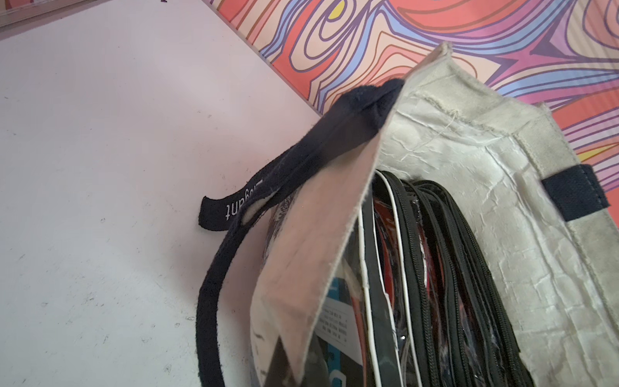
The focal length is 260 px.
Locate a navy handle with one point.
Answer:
(208, 330)

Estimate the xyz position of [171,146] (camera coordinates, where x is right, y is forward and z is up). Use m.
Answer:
(-0.158, 0.287, 0.050)

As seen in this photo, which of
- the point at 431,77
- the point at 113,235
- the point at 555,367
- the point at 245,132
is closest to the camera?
the point at 431,77

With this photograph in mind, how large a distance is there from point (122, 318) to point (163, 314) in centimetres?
3.1

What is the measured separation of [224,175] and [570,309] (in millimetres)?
366

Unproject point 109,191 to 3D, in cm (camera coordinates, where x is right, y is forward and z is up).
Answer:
(-18.6, 22.9, 0.2)

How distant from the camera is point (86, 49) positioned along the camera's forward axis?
268 mm

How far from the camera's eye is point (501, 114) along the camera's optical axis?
0.23 metres

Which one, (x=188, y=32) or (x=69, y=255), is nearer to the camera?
(x=69, y=255)

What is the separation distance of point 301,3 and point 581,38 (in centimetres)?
40.1

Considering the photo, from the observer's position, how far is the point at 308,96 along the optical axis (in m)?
0.53

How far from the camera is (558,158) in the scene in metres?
0.24

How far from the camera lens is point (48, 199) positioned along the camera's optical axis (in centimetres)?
19.8

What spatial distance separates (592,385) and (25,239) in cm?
47.0

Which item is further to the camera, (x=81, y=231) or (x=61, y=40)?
(x=61, y=40)

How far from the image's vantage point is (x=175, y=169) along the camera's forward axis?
0.917 feet

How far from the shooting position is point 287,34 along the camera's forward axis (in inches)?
18.33

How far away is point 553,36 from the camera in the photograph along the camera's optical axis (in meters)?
0.39
